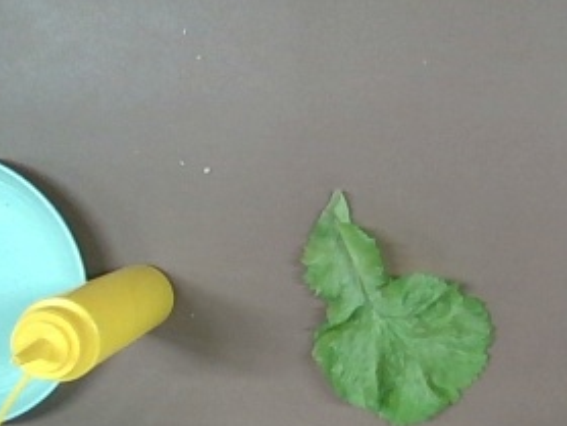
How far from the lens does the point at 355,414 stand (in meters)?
0.57

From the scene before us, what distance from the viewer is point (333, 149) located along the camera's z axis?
1.812 ft

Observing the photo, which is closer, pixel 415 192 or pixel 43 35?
pixel 415 192

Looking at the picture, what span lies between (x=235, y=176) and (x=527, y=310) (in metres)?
0.23

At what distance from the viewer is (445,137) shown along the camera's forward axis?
21.12 inches

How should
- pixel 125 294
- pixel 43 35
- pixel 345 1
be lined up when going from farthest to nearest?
pixel 43 35 > pixel 345 1 > pixel 125 294

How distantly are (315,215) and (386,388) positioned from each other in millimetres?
132

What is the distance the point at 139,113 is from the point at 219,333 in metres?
0.17

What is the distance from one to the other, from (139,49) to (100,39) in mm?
28

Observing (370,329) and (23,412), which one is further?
(23,412)

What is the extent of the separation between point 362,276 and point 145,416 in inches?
7.71

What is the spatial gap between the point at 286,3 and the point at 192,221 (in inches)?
6.47

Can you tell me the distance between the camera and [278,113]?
1.829ft

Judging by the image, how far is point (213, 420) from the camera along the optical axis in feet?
1.93

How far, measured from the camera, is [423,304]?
0.54m

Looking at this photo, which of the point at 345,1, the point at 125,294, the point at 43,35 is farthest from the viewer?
the point at 43,35

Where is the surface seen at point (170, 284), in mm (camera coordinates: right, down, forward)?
(-79, 52, 582)

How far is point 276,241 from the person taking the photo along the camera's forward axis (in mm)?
566

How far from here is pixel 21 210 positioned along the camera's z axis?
1.950 feet

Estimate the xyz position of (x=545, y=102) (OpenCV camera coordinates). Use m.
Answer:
(0.177, -0.075, 0.521)

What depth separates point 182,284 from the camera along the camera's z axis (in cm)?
58.2

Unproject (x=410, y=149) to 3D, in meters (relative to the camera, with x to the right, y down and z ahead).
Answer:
(0.088, -0.043, 0.542)

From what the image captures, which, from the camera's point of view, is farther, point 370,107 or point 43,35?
point 43,35
